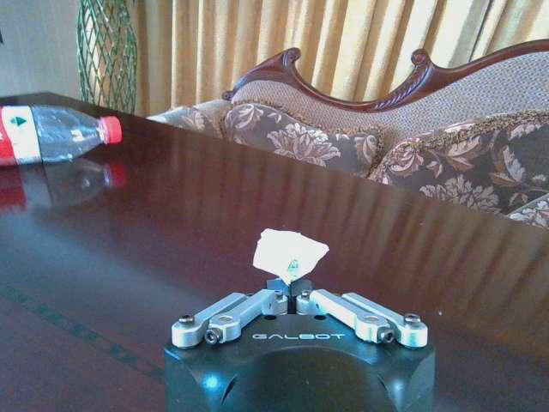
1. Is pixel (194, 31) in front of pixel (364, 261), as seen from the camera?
No
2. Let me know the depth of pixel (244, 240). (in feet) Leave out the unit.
1.0
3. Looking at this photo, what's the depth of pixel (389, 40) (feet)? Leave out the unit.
6.1
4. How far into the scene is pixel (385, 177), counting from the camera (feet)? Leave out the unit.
4.3
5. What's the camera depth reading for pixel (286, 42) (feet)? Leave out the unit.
6.9
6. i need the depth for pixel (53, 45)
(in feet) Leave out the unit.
7.6
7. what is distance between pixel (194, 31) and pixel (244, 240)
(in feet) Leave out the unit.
7.7
